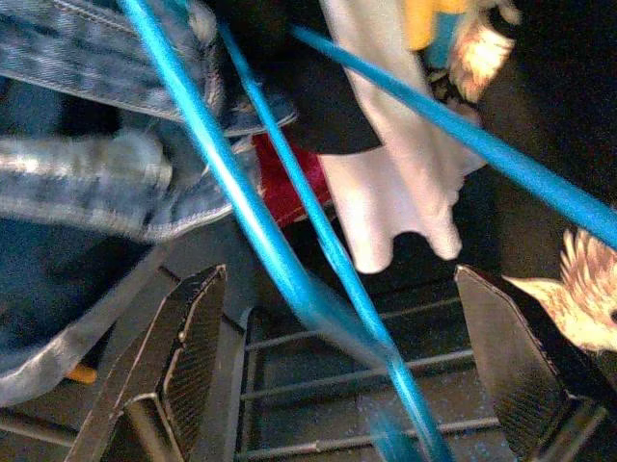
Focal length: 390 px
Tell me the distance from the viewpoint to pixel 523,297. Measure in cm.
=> ~8.5 cm
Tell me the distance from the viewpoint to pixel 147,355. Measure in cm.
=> ~7.3 cm
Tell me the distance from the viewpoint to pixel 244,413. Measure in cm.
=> ~86.8 cm
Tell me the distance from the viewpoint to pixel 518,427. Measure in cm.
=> ~7.9 cm
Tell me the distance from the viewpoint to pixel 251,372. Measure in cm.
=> ~92.0 cm
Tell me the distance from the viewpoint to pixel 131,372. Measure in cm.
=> ~7.0 cm
